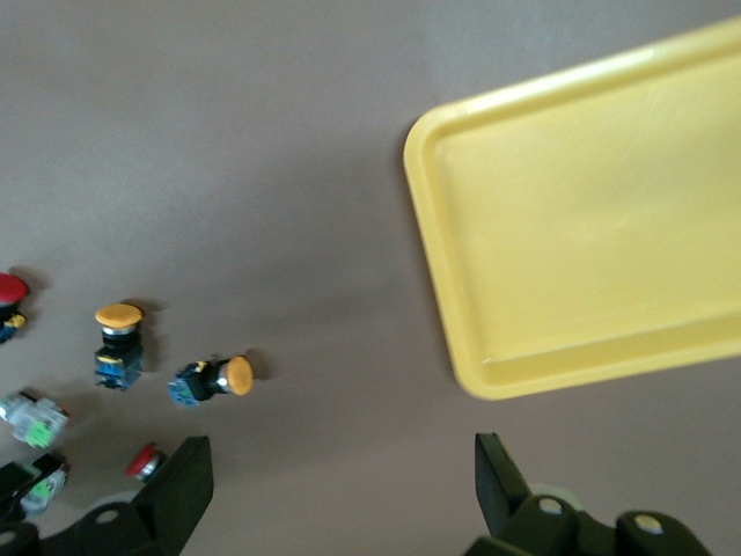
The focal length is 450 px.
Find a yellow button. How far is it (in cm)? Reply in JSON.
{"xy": [119, 315], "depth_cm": 42.3}
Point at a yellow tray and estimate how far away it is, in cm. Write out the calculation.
Location: (577, 191)
Edge pixels: (567, 71), (639, 372)
Span in the image = √((639 − 567)² + (372 − 71)²) = 309 px
Physical span ≈ 26.2 cm
Depth = focal length × physical span ÷ span in the image = 450 × 26.2 ÷ 309 = 38.2 cm
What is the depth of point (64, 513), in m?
0.553
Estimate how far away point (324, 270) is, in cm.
41.7
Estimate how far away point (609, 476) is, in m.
0.467
